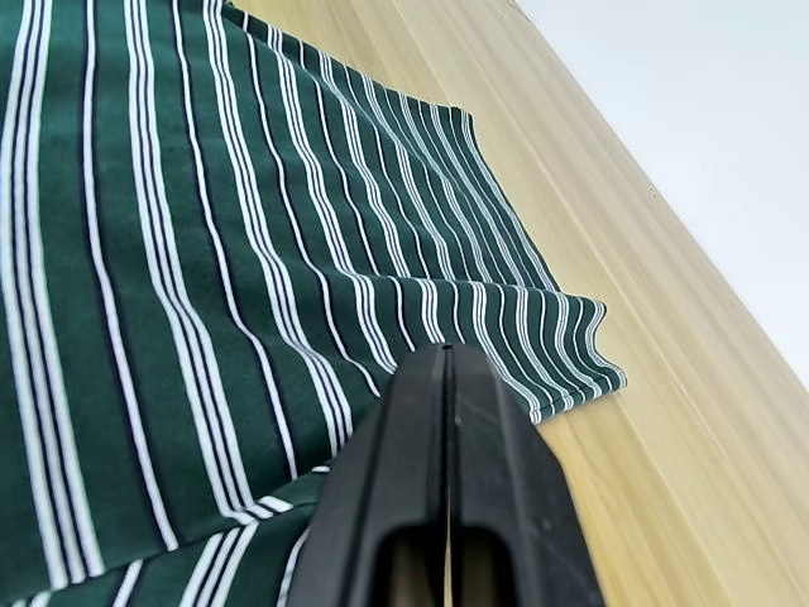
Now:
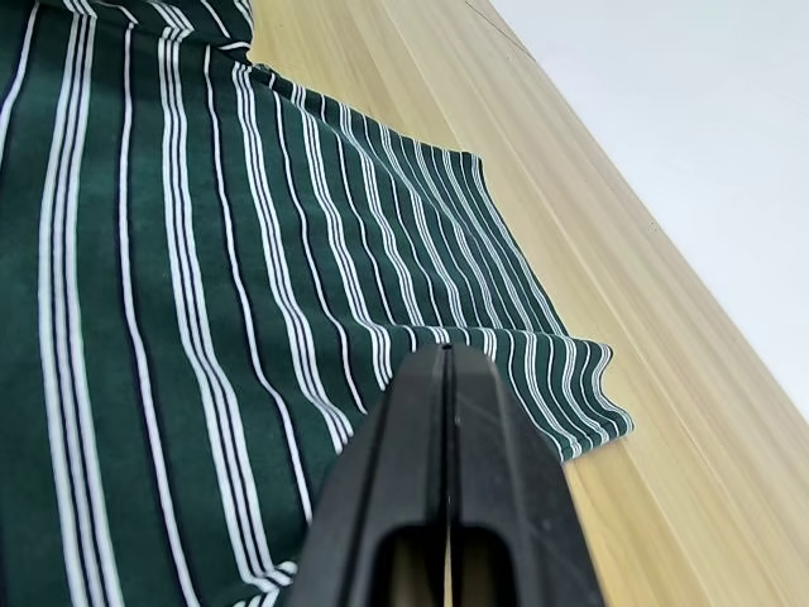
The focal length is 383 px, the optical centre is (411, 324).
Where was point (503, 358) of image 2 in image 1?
[493, 312]
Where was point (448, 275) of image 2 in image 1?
[436, 229]
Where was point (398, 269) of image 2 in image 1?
[383, 222]
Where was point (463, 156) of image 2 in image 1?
[452, 111]
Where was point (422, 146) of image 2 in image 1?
[409, 99]
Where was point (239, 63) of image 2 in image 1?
[208, 6]
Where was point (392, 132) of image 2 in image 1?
[376, 83]
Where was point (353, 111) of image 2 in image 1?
[333, 60]
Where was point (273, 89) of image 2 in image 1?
[247, 31]
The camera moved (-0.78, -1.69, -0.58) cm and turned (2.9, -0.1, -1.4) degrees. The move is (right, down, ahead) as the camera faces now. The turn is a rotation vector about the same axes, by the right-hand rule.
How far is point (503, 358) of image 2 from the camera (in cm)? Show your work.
Match in image 1: (493, 312)
Lens distortion: small
Corrected for the turn = (493, 312) rotated by (-2.9, 0.1, 1.4) degrees = (494, 333)
Parallax in y = 333 - 358 = -25 px
Pixels from centre = 333 - 324 = 9 px
Depth = (focal length * move down - pixels from centre * move ahead) / parallax = (383 * (-1.69) - 9 * (-0.58)) / (-25) = (-647.27 - (-5.22)) / (-25) = -642.05 / (-25) = 25.7 cm
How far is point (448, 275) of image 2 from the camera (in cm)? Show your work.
Match in image 1: (436, 229)
Lens distortion: small
Corrected for the turn = (436, 229) rotated by (-2.9, 0.1, 1.4) degrees = (438, 250)
Parallax in y = 250 - 275 = -25 px
Pixels from centre = 250 - 324 = -74 px
Depth = (focal length * move down - pixels from centre * move ahead) / parallax = (383 * (-1.69) - (-74) * (-0.58)) / (-25) = (-647.27 - 42.92) / (-25) = -690.19 / (-25) = 27.6 cm
